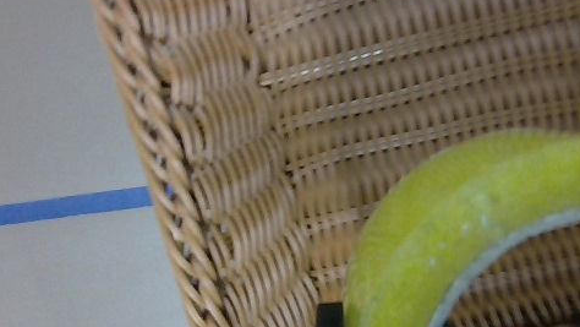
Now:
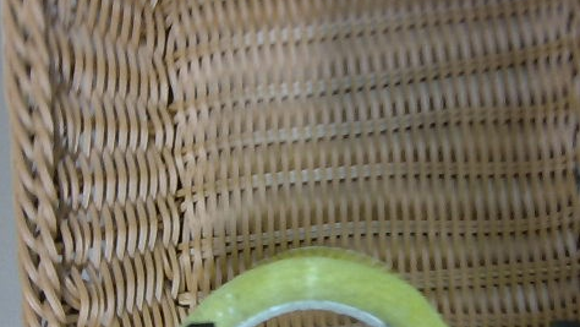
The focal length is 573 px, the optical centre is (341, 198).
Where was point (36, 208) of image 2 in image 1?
out of view
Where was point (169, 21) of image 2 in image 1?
out of view
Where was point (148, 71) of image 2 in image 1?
out of view
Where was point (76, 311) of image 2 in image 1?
[169, 80]
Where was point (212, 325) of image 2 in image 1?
on the gripper
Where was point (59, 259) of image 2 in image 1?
[142, 25]
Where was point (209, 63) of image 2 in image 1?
out of view
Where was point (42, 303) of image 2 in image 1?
[136, 73]
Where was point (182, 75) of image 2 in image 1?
out of view
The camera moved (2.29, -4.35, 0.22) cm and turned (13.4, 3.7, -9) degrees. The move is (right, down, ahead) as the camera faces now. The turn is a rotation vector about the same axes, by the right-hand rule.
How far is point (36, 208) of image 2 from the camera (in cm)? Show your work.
Same point in image 1: out of view, so can't triangulate
Depth by eye ≈ 19.2 cm
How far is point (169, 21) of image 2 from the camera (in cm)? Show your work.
Same point in image 1: out of view, so can't triangulate
Depth by eye ≈ 24.8 cm
